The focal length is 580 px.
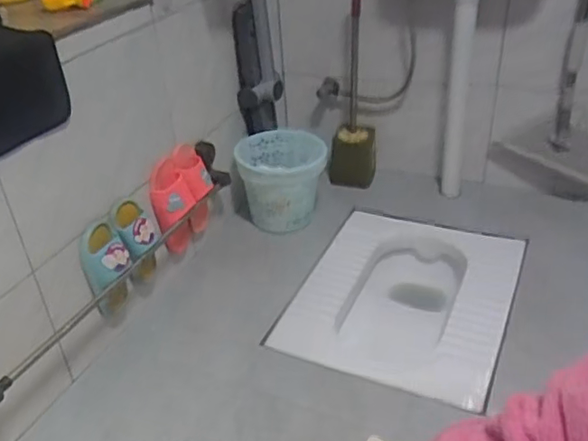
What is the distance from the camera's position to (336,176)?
178.8 centimetres

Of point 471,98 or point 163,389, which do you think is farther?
point 471,98

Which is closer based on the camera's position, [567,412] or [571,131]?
[567,412]

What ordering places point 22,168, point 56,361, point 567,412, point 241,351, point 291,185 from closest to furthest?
point 567,412 → point 22,168 → point 56,361 → point 241,351 → point 291,185

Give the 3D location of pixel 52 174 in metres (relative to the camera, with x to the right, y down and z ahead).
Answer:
(-0.419, -0.079, 0.980)

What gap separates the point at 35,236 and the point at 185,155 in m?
0.405

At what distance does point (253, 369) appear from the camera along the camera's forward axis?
112.6 cm

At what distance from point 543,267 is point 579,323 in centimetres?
17.1

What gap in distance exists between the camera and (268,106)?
1539mm

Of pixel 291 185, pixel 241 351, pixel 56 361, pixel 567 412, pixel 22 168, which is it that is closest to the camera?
pixel 567 412

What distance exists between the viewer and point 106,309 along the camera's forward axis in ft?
3.763

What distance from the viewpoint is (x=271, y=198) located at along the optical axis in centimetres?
144.9

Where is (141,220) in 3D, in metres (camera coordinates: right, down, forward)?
(-0.306, -0.001, 1.143)

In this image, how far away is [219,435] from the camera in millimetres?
988

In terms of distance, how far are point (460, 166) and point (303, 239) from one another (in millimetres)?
488

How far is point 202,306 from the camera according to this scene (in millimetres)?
1266

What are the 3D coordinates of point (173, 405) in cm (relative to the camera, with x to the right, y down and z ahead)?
(-21.5, 32.9, 101.9)

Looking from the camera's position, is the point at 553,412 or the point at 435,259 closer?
the point at 553,412

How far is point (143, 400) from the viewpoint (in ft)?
3.350

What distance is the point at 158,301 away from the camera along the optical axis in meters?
1.230

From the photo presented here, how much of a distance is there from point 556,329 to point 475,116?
0.598 metres

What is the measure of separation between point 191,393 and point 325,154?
0.684 m

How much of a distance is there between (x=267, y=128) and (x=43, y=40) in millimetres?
743
